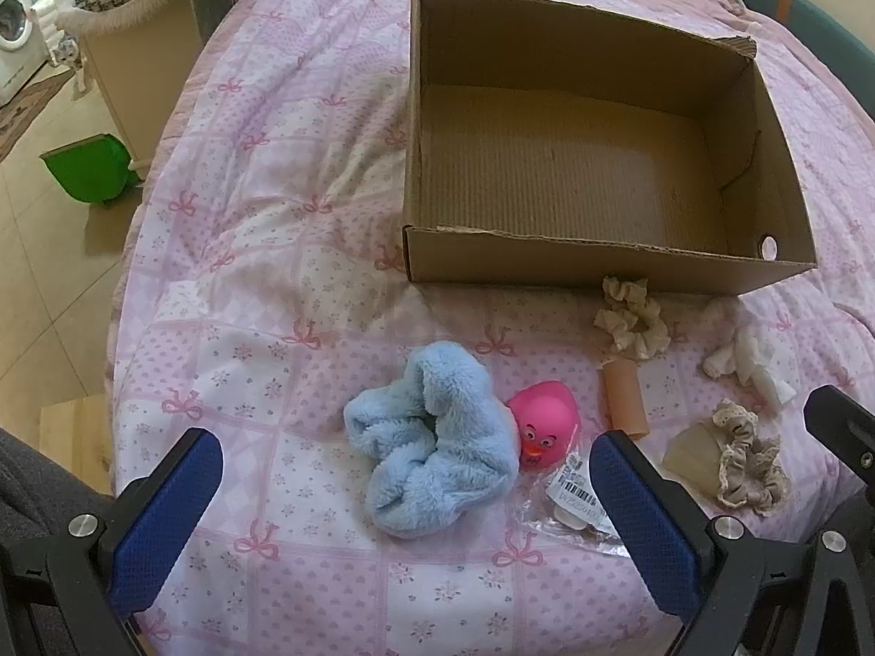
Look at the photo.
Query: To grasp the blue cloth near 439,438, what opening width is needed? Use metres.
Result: Somewhere near 0.069 meters.
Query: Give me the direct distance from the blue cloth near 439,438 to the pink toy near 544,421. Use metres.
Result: It comes to 0.056 meters.
